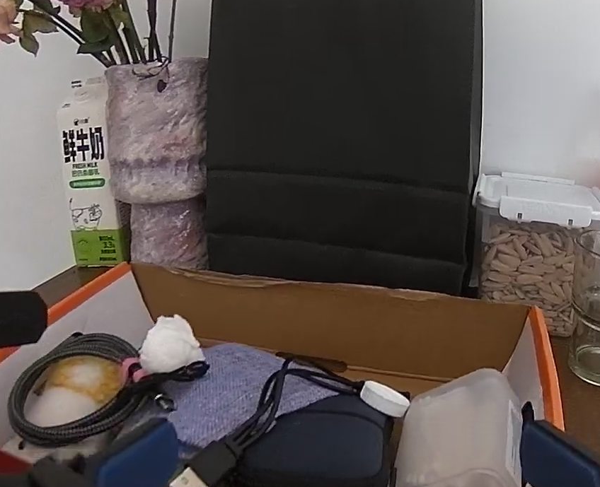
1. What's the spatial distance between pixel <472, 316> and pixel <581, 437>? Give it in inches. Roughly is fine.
About 5 in, straight-line.
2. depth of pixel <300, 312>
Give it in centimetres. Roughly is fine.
Looks like 39 cm.
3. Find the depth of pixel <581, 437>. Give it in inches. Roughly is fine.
Its depth is about 12 in.
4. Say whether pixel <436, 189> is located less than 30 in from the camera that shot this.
Yes
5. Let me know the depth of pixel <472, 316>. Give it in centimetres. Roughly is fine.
About 35 cm from the camera.
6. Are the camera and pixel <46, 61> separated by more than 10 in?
Yes
